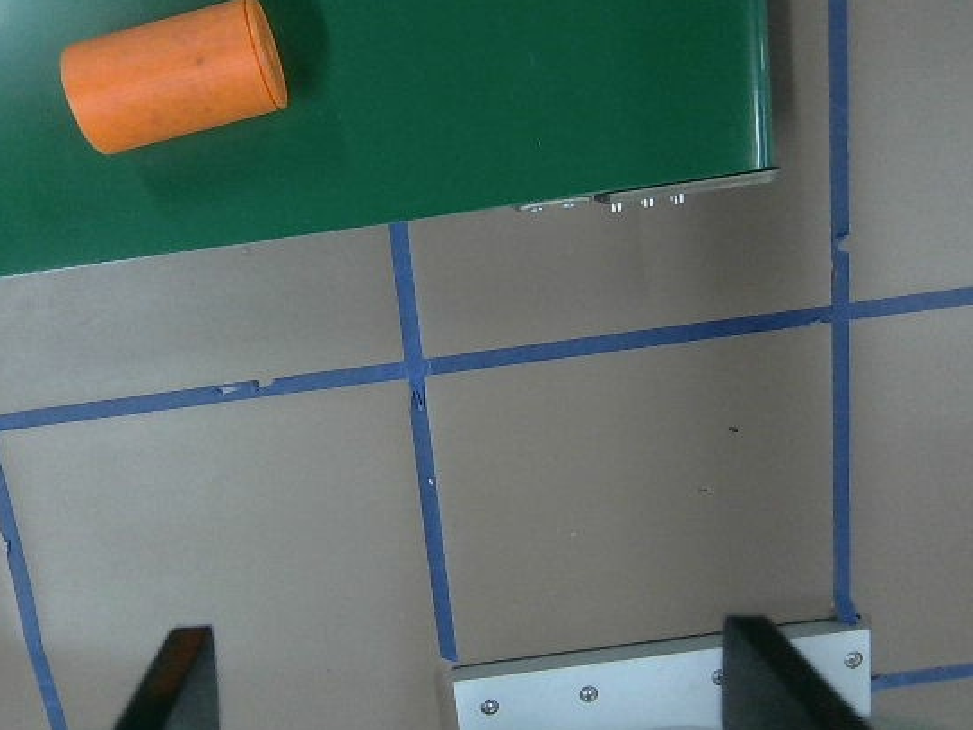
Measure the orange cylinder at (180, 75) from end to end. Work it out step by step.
Real size ≈ 8.7 cm
Edges: (70, 106), (276, 49)
Size in pixels = √((276 - 70)² + (106 - 49)²) = 214 px
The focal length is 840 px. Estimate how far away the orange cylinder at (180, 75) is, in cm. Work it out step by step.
Depth = focal length × real size / size in pixels = 840 × 8.7 / 214 = 34.1 cm
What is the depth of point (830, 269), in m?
0.456
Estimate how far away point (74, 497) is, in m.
0.481
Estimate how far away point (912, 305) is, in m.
0.462
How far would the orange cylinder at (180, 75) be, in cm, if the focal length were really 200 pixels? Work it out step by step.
Depth = focal length × real size / size in pixels = 200 × 8.7 / 214 = 8.1 cm
